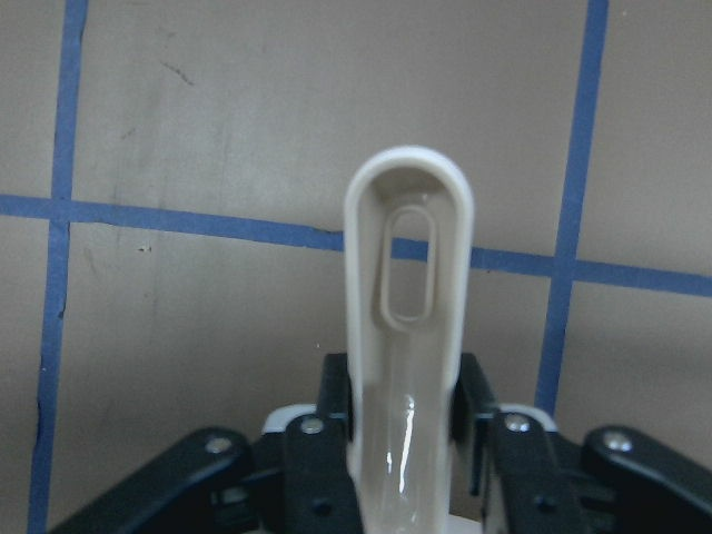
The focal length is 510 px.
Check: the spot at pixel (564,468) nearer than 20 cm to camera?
Yes

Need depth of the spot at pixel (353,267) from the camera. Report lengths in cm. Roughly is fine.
14 cm

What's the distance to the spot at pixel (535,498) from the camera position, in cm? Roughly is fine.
8 cm

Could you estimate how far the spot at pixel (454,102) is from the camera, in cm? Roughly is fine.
24 cm

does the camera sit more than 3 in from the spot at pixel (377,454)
Yes

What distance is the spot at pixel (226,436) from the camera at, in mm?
101 mm

